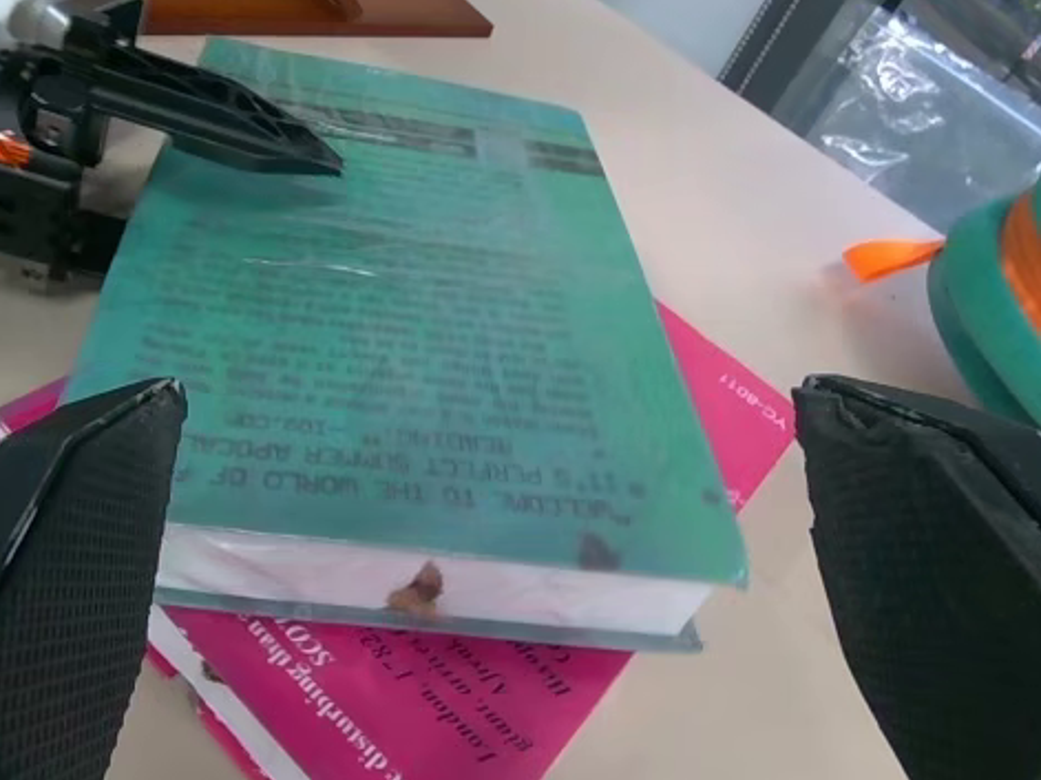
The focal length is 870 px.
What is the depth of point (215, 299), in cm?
22.2
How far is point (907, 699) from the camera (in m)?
0.08
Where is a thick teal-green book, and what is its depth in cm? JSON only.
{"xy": [414, 372], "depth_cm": 21.9}
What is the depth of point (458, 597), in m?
0.20
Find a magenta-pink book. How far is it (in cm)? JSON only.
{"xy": [440, 723], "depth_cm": 19.3}
